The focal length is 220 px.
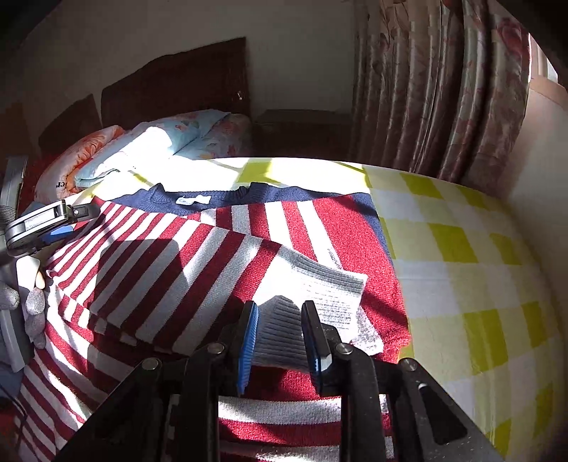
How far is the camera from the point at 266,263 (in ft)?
0.514

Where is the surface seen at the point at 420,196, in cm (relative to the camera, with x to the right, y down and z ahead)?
(18.4, -7.0, 23.8)

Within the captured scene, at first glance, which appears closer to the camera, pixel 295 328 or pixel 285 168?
pixel 295 328

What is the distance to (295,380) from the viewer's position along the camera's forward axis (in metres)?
0.109

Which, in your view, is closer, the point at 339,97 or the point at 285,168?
the point at 285,168

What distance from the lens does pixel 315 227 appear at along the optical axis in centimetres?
18.7

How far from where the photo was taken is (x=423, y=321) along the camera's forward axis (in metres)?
0.134

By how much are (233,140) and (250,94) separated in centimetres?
57.0

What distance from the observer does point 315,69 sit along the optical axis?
108.4 cm

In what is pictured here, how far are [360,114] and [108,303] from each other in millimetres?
1356

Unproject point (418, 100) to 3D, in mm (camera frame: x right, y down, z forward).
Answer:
(404, -434, 429)

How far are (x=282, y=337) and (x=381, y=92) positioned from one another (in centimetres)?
106.7

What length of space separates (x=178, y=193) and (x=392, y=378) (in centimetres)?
28.3

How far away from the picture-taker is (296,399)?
0.103 meters

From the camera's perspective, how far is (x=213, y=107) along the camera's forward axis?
1299mm

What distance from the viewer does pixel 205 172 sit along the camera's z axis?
292 millimetres

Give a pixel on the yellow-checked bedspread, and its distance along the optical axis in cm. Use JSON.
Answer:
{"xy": [458, 248], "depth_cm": 17.7}
